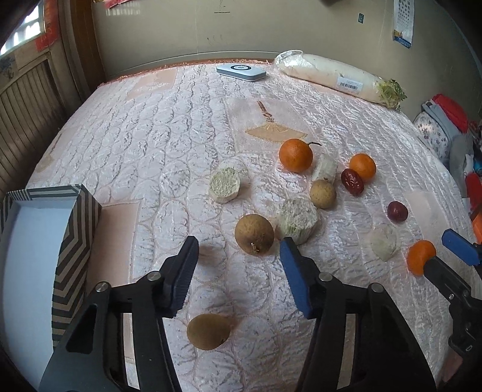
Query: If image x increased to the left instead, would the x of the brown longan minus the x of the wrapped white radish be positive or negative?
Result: positive
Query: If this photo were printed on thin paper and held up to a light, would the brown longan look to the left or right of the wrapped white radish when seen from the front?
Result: left
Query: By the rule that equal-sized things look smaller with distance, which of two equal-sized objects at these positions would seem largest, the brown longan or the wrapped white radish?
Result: the brown longan
